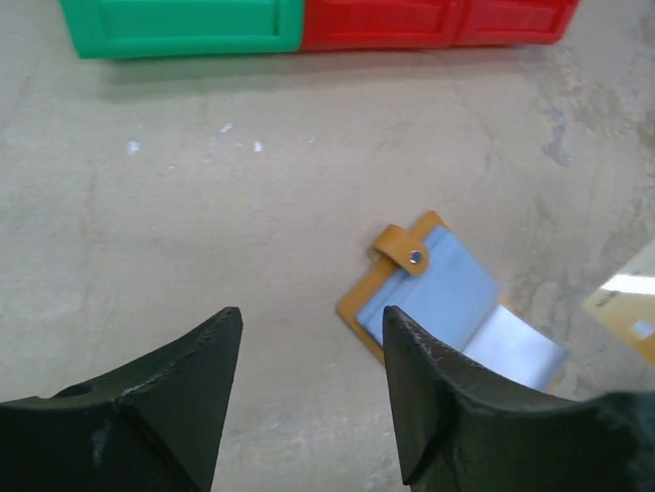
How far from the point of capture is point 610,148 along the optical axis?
15.23 inches

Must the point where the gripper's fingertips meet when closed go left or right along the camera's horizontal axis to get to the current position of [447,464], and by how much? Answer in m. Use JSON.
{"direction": "right", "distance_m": 0.029}

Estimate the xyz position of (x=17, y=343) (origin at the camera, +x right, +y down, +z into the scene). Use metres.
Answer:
(-0.151, 0.045, 0.188)

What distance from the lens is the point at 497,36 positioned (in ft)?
0.998

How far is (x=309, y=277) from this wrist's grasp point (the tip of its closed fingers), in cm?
10.1

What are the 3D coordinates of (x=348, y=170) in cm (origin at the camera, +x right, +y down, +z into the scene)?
(1.1, -5.4, 27.2)

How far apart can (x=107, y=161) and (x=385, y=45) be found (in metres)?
0.192

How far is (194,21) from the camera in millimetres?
208

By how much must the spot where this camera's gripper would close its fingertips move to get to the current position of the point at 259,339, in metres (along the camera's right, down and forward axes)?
(-0.034, 0.028, 0.083)

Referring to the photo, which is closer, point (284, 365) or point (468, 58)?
point (284, 365)

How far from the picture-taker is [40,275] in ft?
0.643

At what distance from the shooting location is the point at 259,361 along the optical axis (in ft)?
0.753

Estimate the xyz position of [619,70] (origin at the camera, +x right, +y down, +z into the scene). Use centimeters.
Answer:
(30.1, -18.8, 41.3)

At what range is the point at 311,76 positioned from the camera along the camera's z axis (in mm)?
272

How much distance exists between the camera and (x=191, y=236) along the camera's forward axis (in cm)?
22.6

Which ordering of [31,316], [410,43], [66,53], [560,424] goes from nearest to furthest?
1. [560,424]
2. [31,316]
3. [66,53]
4. [410,43]

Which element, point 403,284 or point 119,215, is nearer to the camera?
point 119,215

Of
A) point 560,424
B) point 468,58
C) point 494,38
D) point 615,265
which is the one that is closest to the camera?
point 560,424

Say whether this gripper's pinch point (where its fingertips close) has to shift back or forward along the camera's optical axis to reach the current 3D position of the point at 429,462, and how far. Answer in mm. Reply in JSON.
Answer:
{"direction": "back", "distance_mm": 65}

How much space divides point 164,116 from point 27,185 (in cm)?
7.9

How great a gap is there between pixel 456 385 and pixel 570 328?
308 mm

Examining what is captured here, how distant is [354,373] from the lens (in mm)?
250

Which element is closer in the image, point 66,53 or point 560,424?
point 560,424

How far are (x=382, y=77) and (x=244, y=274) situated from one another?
17.8 centimetres

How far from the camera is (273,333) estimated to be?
0.772ft

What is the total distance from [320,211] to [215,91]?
99 millimetres

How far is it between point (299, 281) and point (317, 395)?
69 mm
